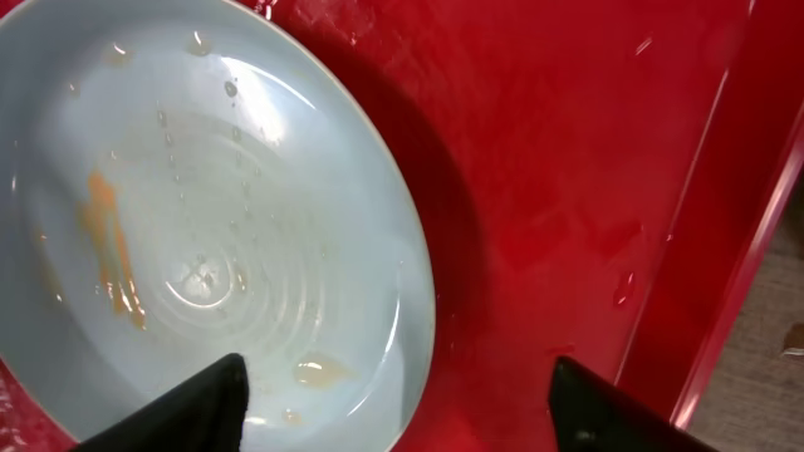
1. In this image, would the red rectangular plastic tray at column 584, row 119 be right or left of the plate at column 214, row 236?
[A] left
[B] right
B
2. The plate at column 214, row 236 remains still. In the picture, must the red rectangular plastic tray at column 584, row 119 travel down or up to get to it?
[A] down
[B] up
A
